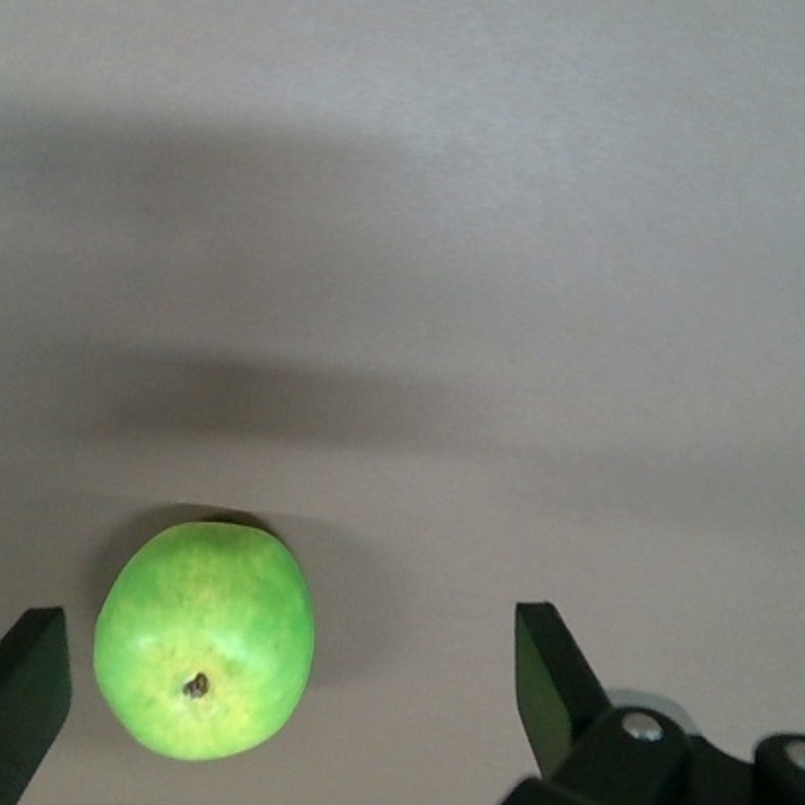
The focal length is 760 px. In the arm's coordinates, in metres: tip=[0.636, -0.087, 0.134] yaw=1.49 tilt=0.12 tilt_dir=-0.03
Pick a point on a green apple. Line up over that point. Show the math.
Green apple: at (205, 641)
Where the gripper would land: (308, 412)
Offset right in the image ≈ -0.034 m
Offset up in the image ≈ -0.057 m
Image right, in the arm's axes = (cos(yaw), sin(yaw)) = (cos(1.49), sin(1.49)) = (0.081, 0.997)
Image up, in the arm's axes = (-sin(yaw), cos(yaw)) = (-0.997, 0.081)
Move = offset right × image right + offset up × image up = -0.034 × (0.081, 0.997) + (-0.057) × (-0.997, 0.081) = (0.054, -0.039) m
Target = tip + move = (0.636, -0.087) + (0.054, -0.039) = (0.690, -0.126) m
Length of the move = √(0.054² + (-0.039)²) = 0.067 m
Lined up before moving (within 0.02 m)? 0.067 ≥ 0.02, so no
